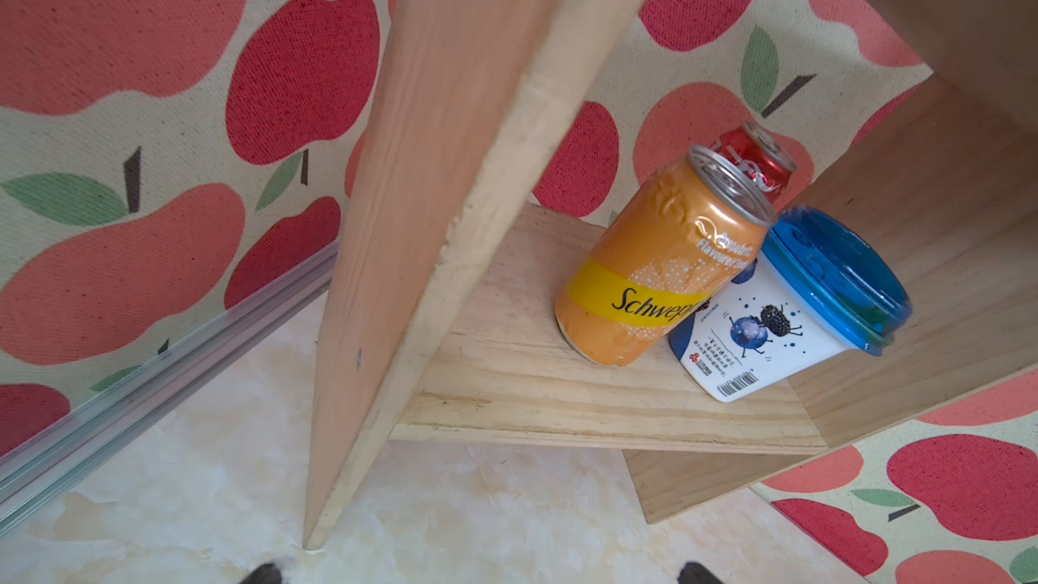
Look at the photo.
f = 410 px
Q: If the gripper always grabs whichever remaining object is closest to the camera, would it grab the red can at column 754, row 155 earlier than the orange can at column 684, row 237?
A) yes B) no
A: B)
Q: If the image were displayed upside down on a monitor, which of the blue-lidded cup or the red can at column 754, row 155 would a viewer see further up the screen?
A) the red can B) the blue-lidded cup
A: B)
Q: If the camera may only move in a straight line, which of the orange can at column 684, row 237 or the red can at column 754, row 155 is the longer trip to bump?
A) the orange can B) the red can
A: B)
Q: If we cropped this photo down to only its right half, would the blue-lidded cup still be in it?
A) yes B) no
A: A)
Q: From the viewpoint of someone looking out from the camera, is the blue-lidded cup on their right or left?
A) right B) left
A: A)
